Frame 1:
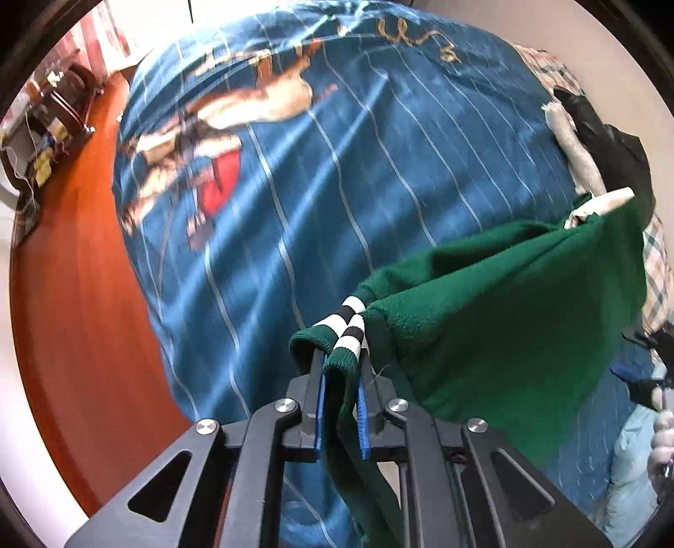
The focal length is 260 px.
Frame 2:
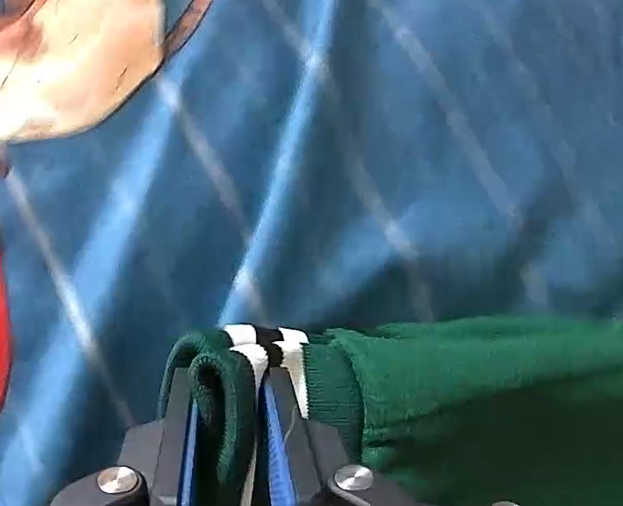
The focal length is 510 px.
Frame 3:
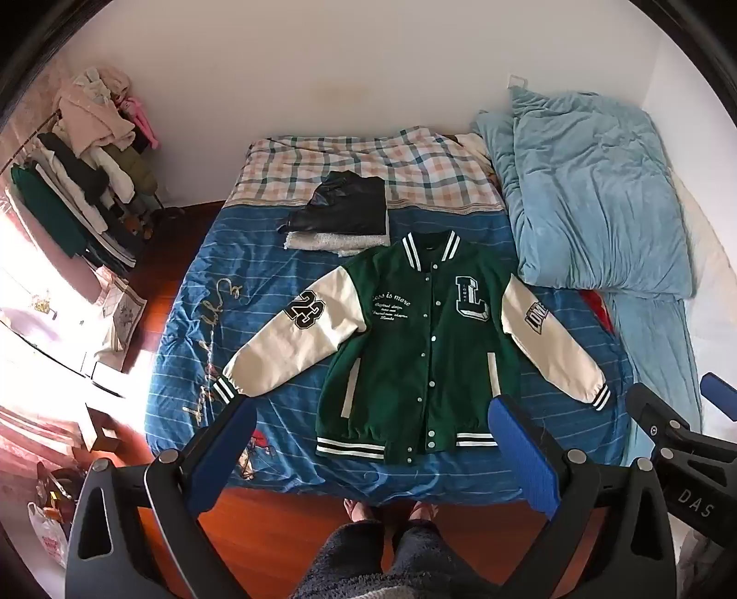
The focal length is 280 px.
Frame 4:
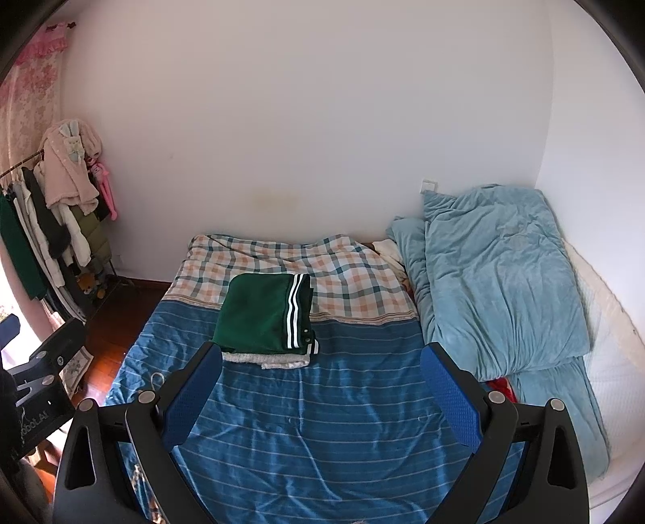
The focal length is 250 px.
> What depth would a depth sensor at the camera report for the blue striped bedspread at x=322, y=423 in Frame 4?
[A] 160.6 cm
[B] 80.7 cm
[B] 80.7 cm
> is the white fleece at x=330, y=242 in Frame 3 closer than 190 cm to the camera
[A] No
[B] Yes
[B] Yes
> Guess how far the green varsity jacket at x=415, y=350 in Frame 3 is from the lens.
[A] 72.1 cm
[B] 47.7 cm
[A] 72.1 cm
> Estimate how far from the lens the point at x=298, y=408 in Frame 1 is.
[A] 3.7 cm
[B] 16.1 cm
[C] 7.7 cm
[C] 7.7 cm
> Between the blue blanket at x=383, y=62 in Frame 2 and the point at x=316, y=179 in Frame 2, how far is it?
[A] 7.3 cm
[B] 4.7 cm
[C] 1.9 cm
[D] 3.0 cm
[A] 7.3 cm
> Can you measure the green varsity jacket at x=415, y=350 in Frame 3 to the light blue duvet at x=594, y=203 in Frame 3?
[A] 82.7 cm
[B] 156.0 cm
[A] 82.7 cm
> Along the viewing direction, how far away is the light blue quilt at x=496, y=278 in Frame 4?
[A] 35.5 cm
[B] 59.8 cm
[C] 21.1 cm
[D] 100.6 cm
[D] 100.6 cm
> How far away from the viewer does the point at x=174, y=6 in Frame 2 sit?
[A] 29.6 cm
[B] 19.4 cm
[B] 19.4 cm
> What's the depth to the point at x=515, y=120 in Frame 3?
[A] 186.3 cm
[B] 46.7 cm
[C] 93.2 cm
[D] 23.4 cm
[C] 93.2 cm
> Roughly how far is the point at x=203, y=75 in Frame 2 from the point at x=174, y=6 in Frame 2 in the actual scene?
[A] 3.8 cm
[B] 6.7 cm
[A] 3.8 cm
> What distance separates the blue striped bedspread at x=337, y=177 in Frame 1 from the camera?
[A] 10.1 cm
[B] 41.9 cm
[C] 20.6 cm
[C] 20.6 cm
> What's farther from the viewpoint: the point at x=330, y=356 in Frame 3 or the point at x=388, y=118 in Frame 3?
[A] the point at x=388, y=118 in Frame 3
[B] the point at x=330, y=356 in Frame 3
[A] the point at x=388, y=118 in Frame 3
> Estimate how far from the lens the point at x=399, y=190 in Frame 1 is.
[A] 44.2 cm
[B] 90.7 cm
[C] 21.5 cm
[C] 21.5 cm
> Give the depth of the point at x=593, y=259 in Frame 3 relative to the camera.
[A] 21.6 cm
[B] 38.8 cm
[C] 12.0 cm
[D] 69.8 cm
[D] 69.8 cm
